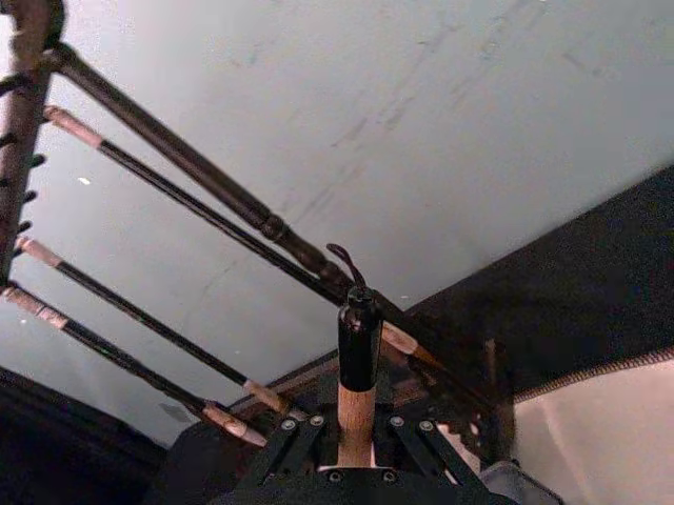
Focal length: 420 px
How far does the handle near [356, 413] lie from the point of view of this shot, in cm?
About 14.2 centimetres
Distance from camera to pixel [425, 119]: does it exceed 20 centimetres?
Yes
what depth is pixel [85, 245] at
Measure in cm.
About 53.0 centimetres
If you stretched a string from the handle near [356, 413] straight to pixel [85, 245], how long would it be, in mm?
About 512 millimetres
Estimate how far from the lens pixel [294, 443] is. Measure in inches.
About 5.2 inches
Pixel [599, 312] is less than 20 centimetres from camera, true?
No
